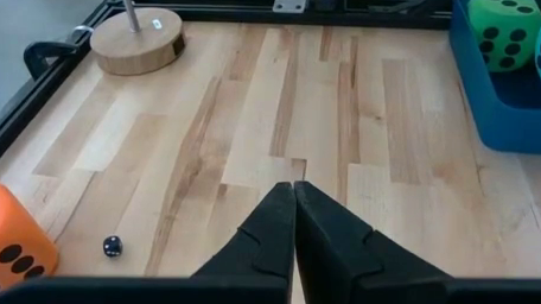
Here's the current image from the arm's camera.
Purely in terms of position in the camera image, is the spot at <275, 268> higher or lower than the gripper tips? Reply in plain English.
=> In the camera image, the spot at <275, 268> appears lower than the gripper tips.
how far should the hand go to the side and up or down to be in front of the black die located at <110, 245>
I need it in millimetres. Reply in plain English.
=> Just 146 millimetres to the left and 165 millimetres down.
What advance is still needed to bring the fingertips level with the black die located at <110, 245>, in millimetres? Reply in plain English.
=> 196 millimetres more.
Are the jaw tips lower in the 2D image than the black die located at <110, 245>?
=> No.
